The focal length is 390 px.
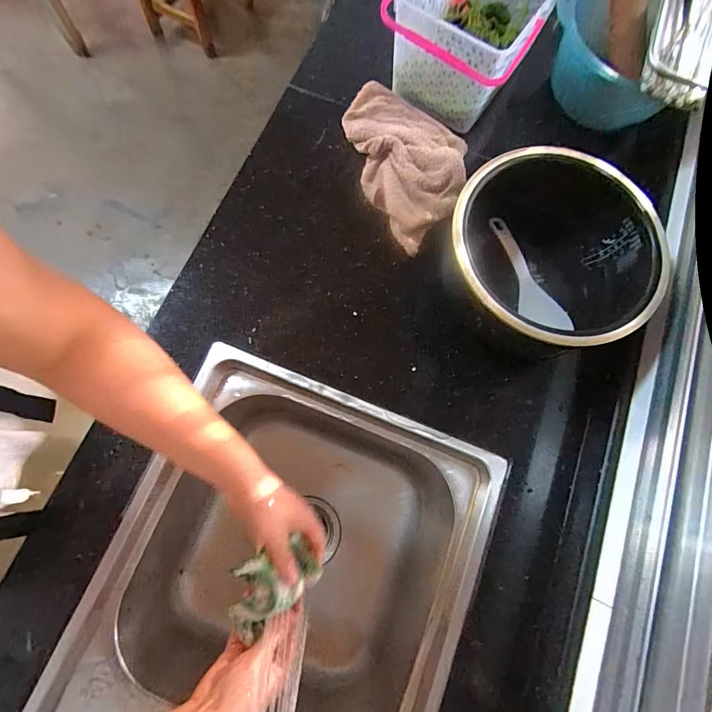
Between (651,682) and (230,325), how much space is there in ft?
1.776

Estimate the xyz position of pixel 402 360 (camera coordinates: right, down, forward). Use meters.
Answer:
(0.060, 0.006, 0.510)

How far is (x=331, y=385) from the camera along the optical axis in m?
0.500

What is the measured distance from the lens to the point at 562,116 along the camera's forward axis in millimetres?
631

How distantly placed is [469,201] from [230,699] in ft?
1.831

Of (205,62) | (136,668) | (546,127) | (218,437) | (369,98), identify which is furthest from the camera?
(205,62)

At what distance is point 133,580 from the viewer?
1.500 ft

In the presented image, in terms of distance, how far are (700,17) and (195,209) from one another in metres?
1.423

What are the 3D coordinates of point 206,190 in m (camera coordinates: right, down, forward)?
(-0.572, -0.631, 1.508)

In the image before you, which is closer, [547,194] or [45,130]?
[547,194]

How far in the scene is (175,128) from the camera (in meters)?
1.515

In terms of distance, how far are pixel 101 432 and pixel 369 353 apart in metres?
0.333

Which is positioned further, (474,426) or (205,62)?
(205,62)

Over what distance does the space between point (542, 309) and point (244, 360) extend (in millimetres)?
392

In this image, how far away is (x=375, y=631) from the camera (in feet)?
1.900

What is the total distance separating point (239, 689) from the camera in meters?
0.385

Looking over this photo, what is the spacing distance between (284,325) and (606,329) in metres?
0.370

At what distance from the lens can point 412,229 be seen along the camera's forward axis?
0.546 metres

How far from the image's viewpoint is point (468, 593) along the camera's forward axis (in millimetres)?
452

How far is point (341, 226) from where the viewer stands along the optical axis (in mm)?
556

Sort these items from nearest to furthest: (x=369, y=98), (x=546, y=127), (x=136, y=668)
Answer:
(x=136, y=668)
(x=369, y=98)
(x=546, y=127)

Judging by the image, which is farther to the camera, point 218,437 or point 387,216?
point 387,216

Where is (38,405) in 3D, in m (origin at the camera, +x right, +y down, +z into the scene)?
(-0.399, 0.062, 0.495)
